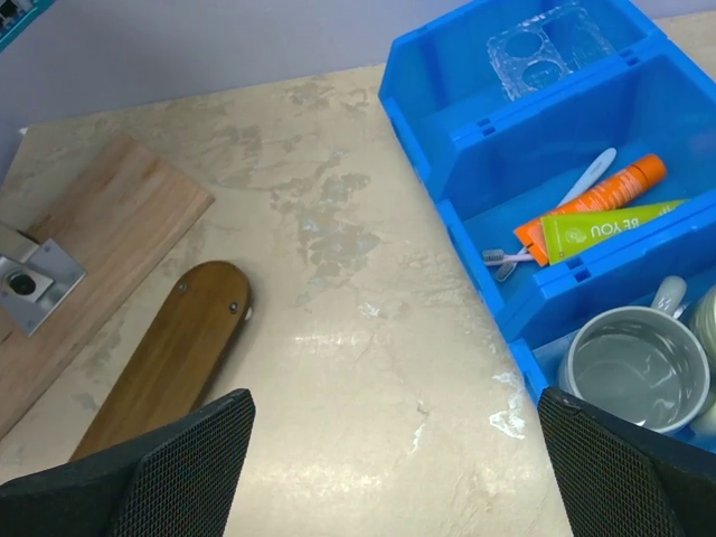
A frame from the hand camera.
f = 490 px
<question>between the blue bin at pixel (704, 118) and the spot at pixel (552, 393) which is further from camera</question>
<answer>the blue bin at pixel (704, 118)</answer>
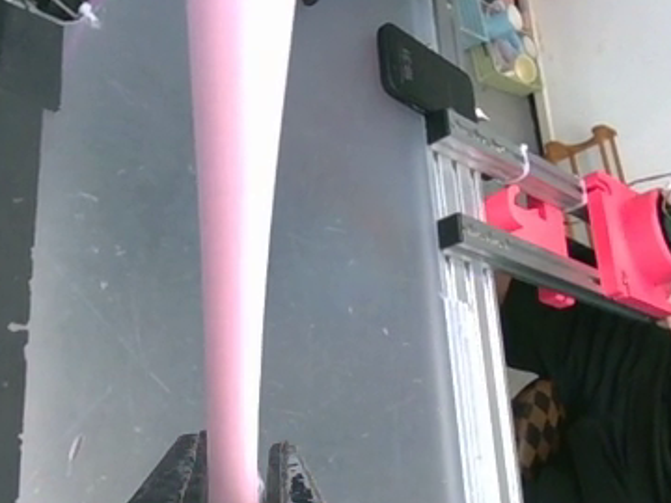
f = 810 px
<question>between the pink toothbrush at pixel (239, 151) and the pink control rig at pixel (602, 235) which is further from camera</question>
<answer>the pink control rig</answer>
